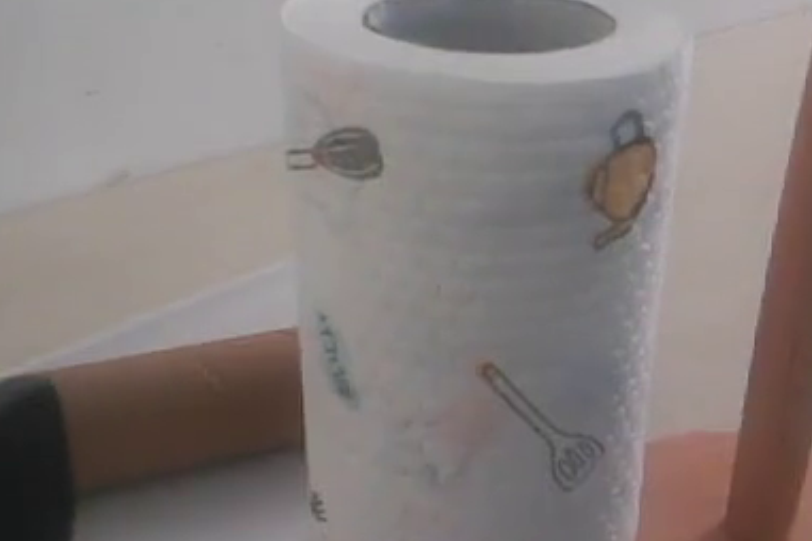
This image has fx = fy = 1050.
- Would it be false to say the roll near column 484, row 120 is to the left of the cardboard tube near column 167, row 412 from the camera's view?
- Yes
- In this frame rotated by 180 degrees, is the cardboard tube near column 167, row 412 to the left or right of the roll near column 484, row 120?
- Right
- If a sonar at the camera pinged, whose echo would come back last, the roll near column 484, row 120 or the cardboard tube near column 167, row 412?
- The cardboard tube
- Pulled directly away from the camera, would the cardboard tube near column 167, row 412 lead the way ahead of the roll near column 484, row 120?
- Yes
